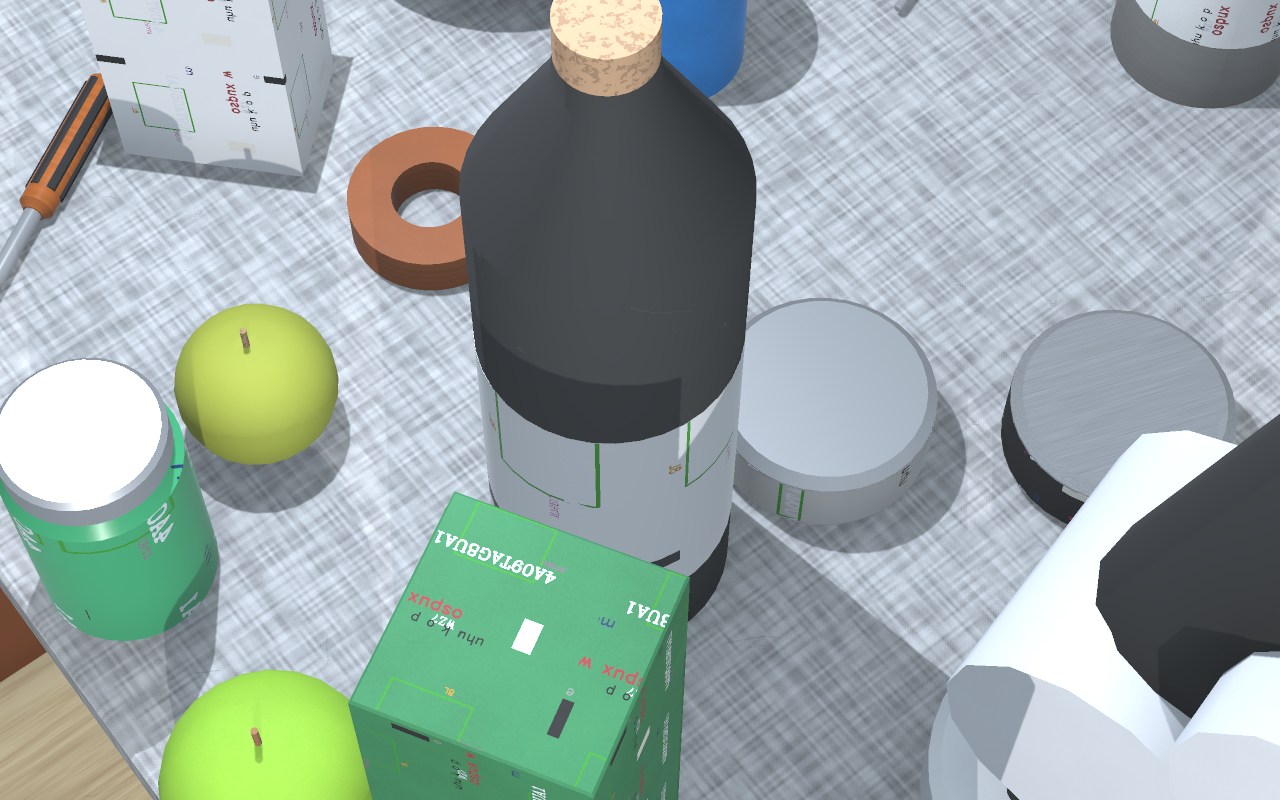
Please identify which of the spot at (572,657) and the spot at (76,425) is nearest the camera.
The spot at (572,657)

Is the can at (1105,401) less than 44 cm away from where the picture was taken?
No

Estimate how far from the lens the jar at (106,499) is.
79.7 cm

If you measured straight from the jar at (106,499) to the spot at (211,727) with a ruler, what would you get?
8.4 cm

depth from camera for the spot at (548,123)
66.1 cm

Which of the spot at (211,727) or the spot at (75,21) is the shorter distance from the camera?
The spot at (211,727)

